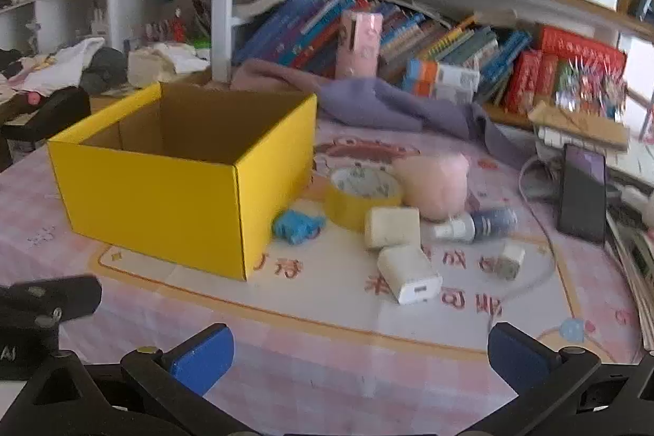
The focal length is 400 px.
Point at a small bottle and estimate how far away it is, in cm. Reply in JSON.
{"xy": [472, 224], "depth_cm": 42.4}
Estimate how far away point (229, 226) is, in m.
0.318
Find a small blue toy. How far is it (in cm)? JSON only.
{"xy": [295, 224], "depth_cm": 40.0}
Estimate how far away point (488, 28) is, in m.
0.713
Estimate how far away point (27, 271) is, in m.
0.346
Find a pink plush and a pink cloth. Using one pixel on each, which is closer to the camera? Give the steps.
Pink plush: pixel (436, 184), depth ≈ 43.2 cm
Pink cloth: pixel (350, 356), depth ≈ 30.1 cm
Compare the depths: 30.1 < 43.2
Closer: pink cloth
